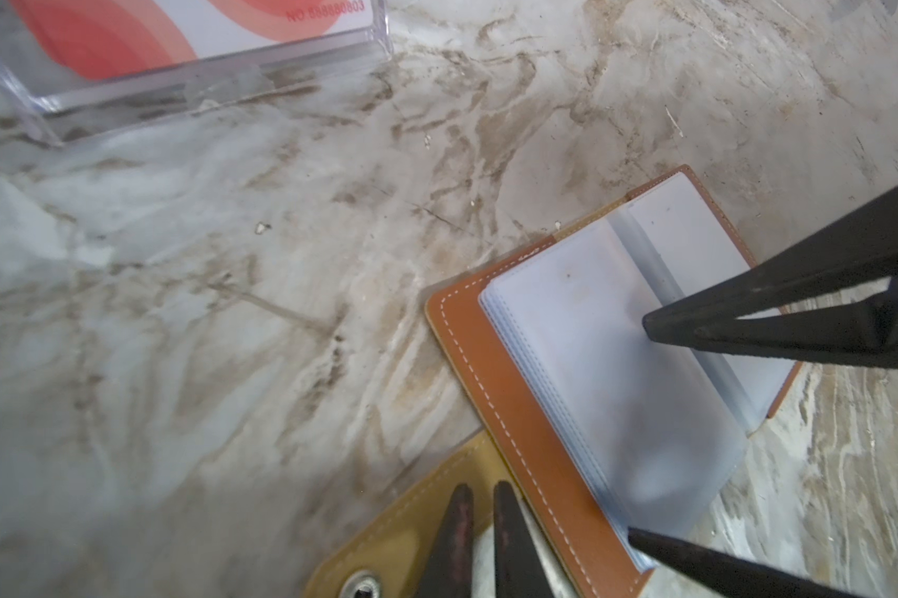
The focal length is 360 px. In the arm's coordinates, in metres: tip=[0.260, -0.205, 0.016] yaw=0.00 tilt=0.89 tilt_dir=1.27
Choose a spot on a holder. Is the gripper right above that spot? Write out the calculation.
Holder: at (508, 411)
Going straight down, the gripper lands at: (470, 507)
Gap right in the picture ≈ 0.010 m
Gap up in the picture ≈ 0.024 m
Picture right, in the arm's axes = (cos(yaw), sin(yaw)) = (cos(0.00), sin(0.00)) = (1.000, 0.000)
Picture up, in the arm's axes = (-sin(yaw), cos(yaw)) = (0.000, 1.000)
Move = gap right × picture right + gap up × picture up = 0.010 × (1.000, 0.000) + 0.024 × (0.000, 1.000) = (0.010, 0.024) m
New position = tip + move = (0.260, -0.205) + (0.010, 0.024) = (0.270, -0.181) m
Distance to move = √(0.010² + 0.024²) = 0.026 m
Lined up (within 0.02 m)? 0.026 ≥ 0.02, so no
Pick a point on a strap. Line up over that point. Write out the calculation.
Strap: at (401, 532)
Going straight down, the gripper lands at: (470, 507)
Gap right in the picture ≈ -0.020 m
Gap up in the picture ≈ -0.004 m
Picture right, in the arm's axes = (cos(yaw), sin(yaw)) = (cos(0.00), sin(0.00)) = (1.000, 0.000)
Picture up, in the arm's axes = (-sin(yaw), cos(yaw)) = (0.000, 1.000)
Move = gap right × picture right + gap up × picture up = -0.020 × (1.000, 0.000) + (-0.004) × (0.000, 1.000) = (-0.020, -0.004) m
New position = tip + move = (0.260, -0.205) + (-0.020, -0.004) = (0.240, -0.209) m
Distance to move = √((-0.020)² + (-0.004)²) = 0.02040 m
Lined up before the move (within 0.02 m)? 0.02040 ≥ 0.02, so no
